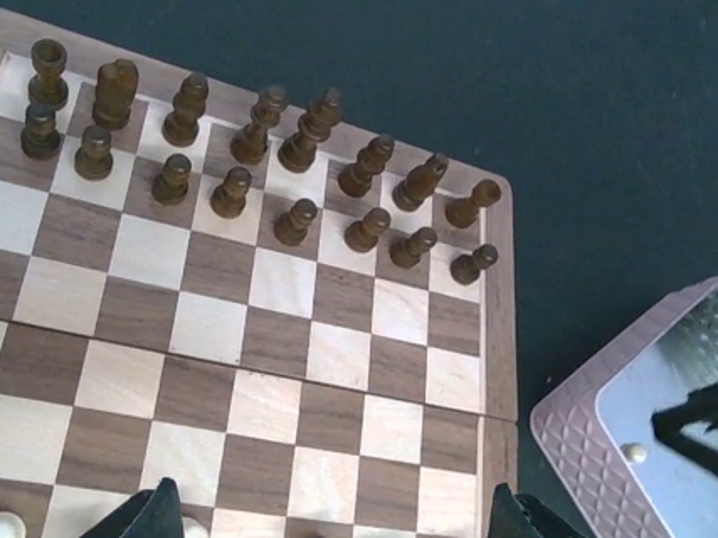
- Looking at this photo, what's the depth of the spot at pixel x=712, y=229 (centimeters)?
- 49.6 centimeters
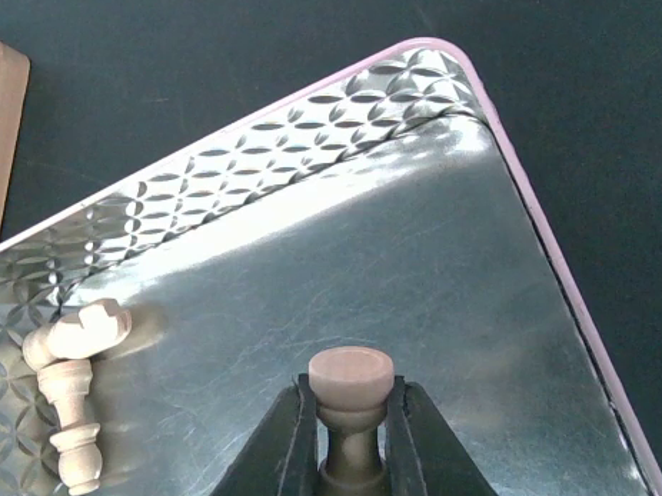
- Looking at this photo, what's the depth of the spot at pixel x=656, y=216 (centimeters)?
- 14.2 centimeters
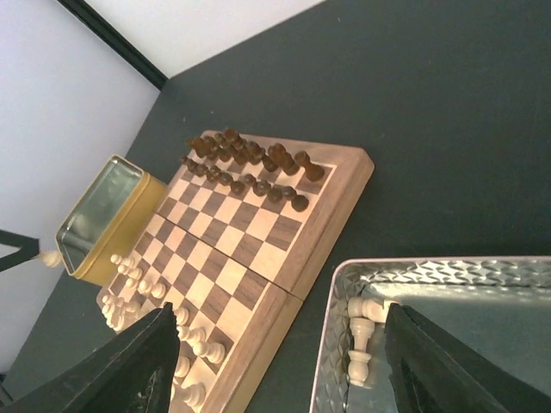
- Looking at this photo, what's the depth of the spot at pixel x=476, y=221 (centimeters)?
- 23.6 centimeters
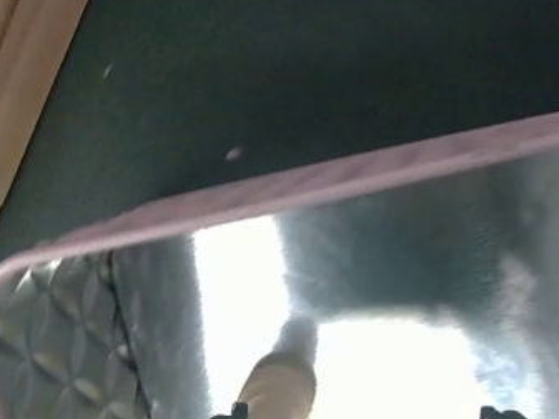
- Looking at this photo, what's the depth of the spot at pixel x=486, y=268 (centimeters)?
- 12.7 centimeters
